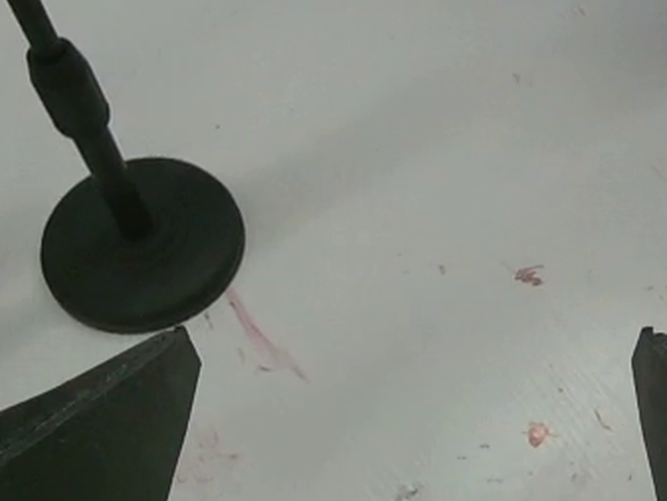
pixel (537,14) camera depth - 54.2 centimetres
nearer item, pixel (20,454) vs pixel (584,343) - Pixel (20,454)
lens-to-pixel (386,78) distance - 51.7 centimetres
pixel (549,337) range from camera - 41.2 centimetres
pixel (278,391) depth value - 40.8 centimetres
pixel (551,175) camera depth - 46.8 centimetres
